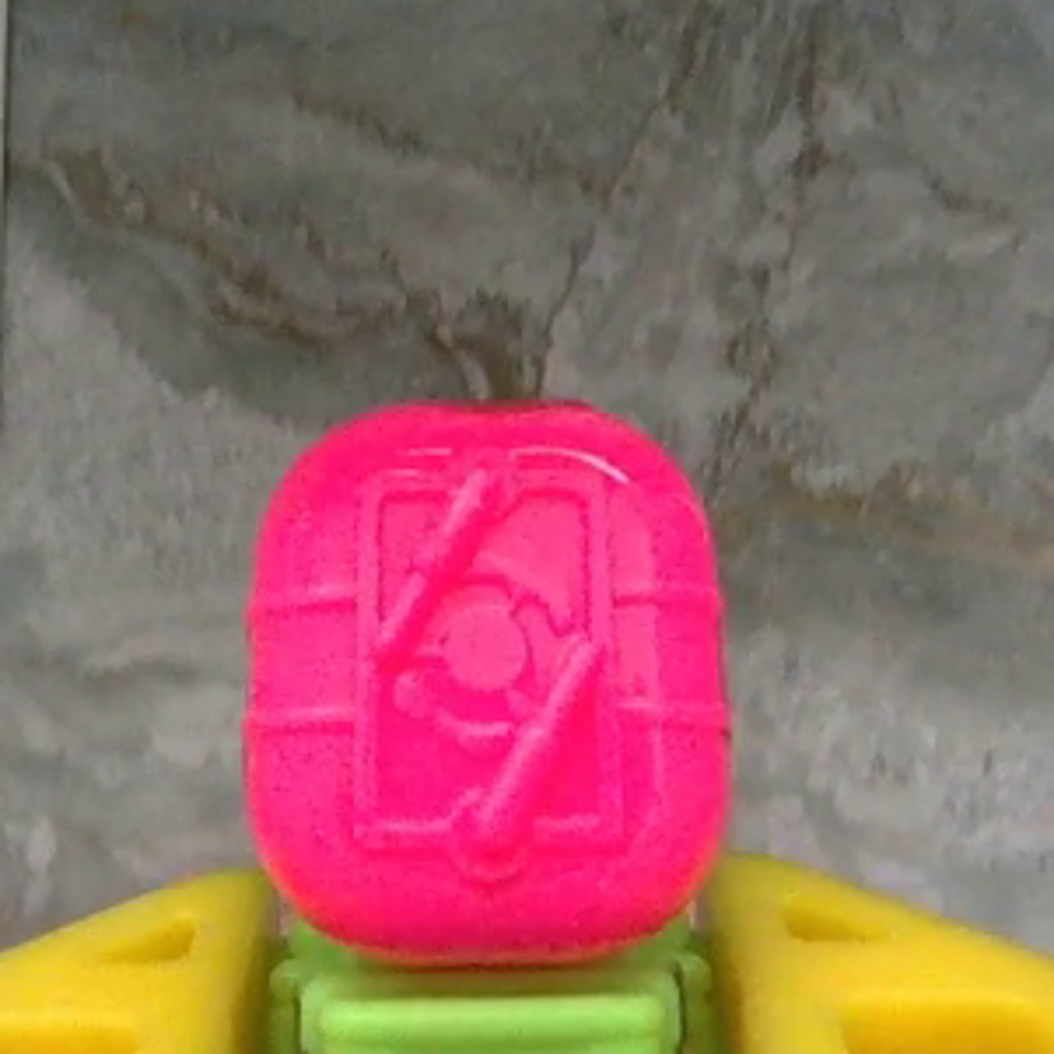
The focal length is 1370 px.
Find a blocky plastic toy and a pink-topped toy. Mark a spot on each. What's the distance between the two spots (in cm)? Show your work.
Blocky plastic toy: pixel (502, 1045), depth ≈ 6.9 cm
Pink-topped toy: pixel (484, 607), depth ≈ 7.0 cm
Difference across the image ≈ 2.2 cm
Depth difference = 7.0 − 6.9 = 0.1 cm
Straight-line distance = √(difference across the image² + depth difference²) = √(2.2² + 0.1²) = 2.2 cm
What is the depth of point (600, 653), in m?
0.069
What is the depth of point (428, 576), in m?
0.070
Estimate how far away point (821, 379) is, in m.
0.266
